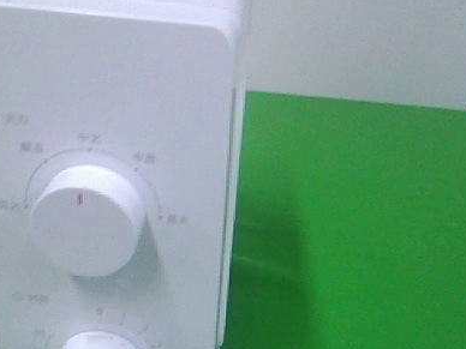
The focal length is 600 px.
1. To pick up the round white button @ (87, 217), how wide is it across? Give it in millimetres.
34 mm
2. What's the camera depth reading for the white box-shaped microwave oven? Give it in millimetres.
200 mm
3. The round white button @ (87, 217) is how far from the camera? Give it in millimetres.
199 mm
